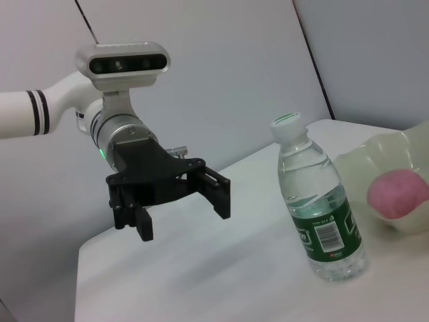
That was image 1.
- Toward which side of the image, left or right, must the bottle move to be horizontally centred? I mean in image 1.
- left
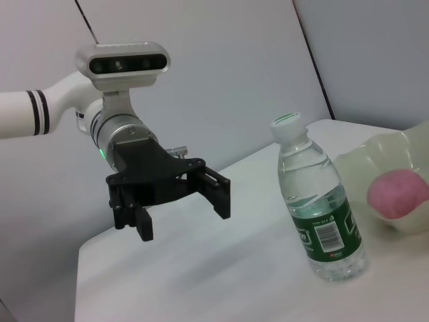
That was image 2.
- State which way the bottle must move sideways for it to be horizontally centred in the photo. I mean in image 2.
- left
